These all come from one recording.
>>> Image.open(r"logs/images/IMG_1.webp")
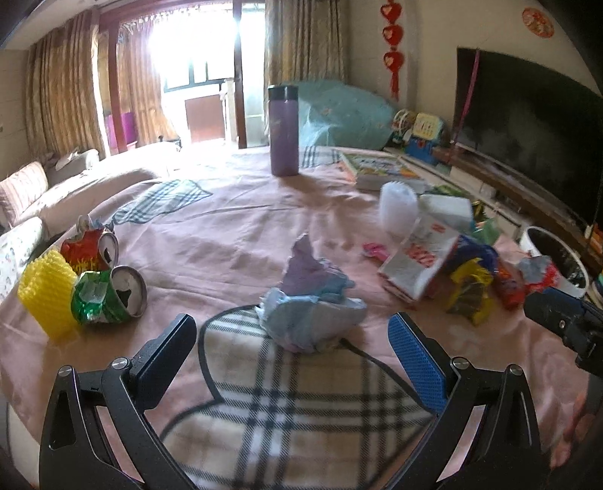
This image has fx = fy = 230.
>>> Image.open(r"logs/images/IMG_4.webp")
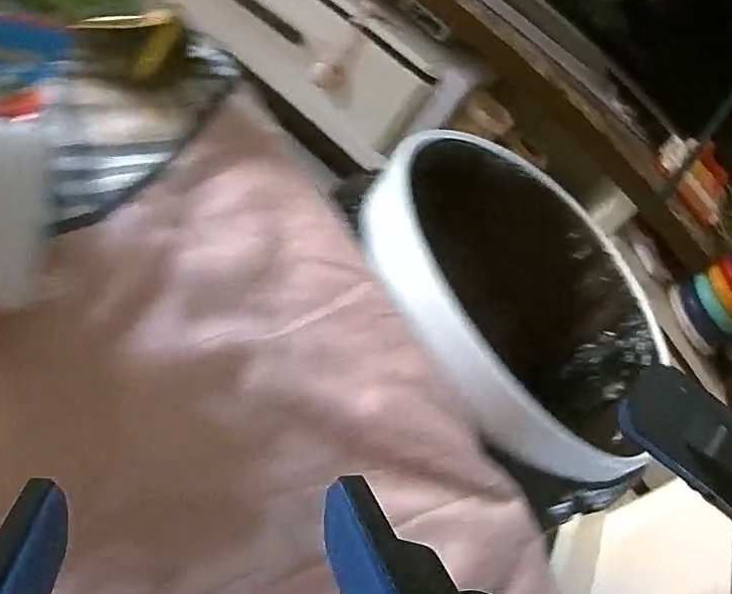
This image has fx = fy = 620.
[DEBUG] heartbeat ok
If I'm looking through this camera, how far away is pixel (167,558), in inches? approx. 5.7 in
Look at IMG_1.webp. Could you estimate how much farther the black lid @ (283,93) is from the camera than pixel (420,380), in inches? approx. 12.6 in
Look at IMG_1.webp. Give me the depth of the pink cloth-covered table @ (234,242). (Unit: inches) approx. 11.3 in
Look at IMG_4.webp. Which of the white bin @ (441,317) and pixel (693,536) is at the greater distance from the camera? pixel (693,536)
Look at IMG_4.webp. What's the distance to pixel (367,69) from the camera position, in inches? approx. 42.4 in
